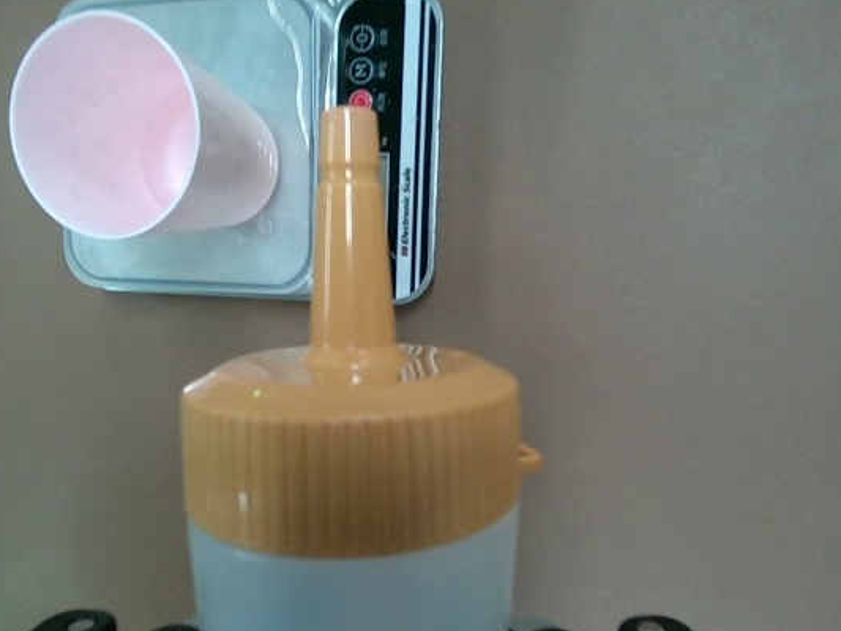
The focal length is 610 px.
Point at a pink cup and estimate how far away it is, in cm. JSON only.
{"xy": [131, 142], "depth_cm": 26.7}
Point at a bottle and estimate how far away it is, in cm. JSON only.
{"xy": [352, 461], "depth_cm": 7.2}
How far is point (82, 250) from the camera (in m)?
0.322
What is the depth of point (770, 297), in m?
0.276
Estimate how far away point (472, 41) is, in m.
0.293
